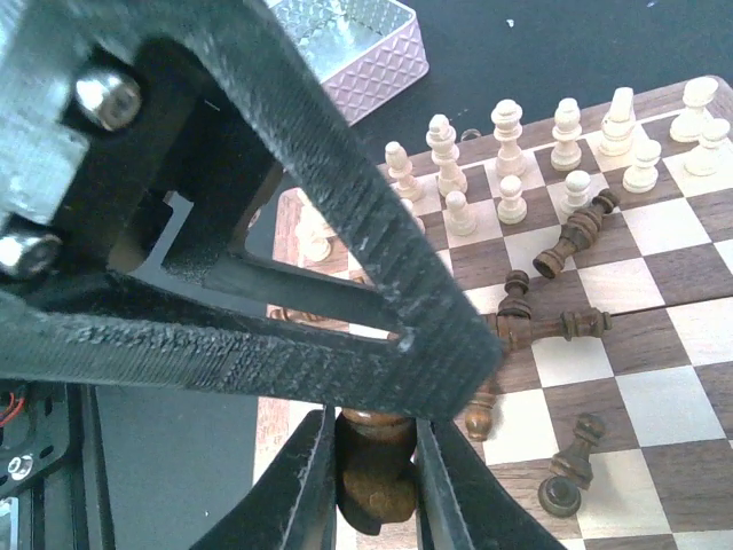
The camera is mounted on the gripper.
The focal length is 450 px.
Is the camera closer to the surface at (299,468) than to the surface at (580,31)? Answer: yep
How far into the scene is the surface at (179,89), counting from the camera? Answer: It's roughly 2.4in from the lens.
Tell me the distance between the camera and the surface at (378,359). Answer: Estimated at 2.6in.
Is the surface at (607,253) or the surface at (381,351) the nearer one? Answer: Pretty sure it's the surface at (381,351).
